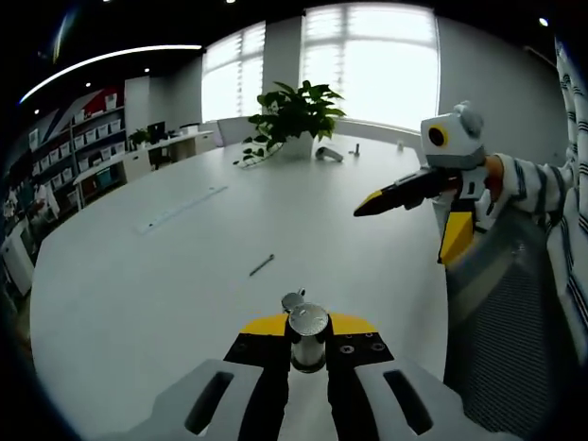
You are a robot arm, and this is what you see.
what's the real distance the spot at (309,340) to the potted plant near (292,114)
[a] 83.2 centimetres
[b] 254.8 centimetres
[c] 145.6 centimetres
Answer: [a] 83.2 centimetres
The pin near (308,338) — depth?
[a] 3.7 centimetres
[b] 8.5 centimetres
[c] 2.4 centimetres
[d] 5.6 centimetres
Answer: [b] 8.5 centimetres
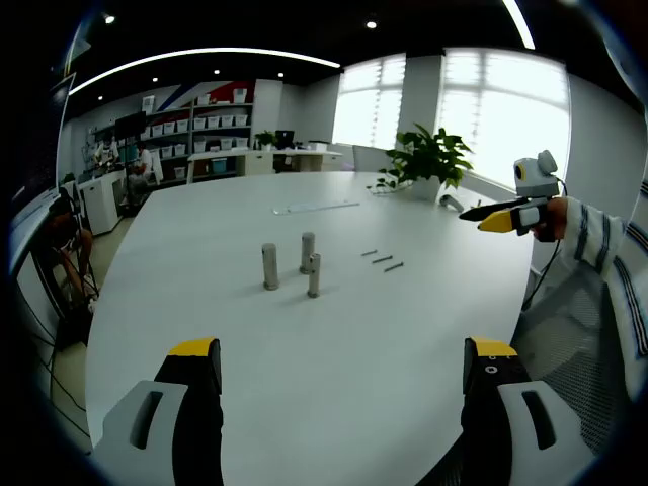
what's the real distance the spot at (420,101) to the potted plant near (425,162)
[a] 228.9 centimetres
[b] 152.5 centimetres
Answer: [a] 228.9 centimetres
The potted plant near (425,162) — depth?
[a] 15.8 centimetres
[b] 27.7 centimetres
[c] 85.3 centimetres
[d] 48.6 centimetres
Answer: [c] 85.3 centimetres
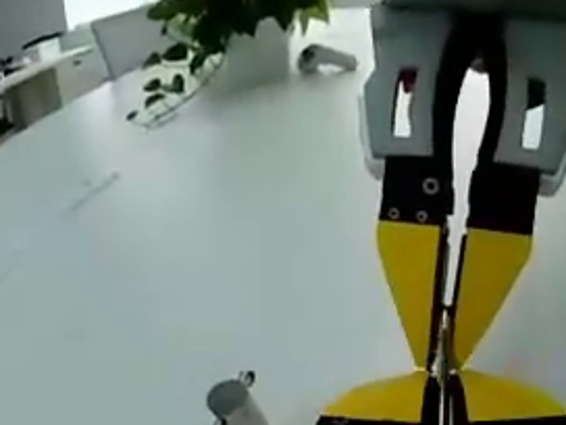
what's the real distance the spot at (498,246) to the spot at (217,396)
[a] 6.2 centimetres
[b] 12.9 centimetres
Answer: [b] 12.9 centimetres
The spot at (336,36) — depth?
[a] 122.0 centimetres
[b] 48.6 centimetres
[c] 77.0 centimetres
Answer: [a] 122.0 centimetres
